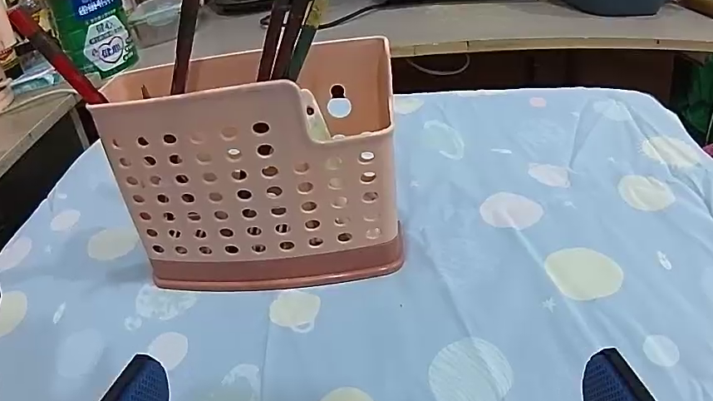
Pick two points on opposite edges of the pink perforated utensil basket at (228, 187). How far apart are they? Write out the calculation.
Physical size ≈ 16.0 cm
Edges: (236, 54), (265, 289)
Apparent size = √((265 - 236)² + (289 - 54)²) = 237 px
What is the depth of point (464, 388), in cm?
26.7
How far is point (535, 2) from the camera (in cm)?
80.9
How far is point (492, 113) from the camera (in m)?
0.527
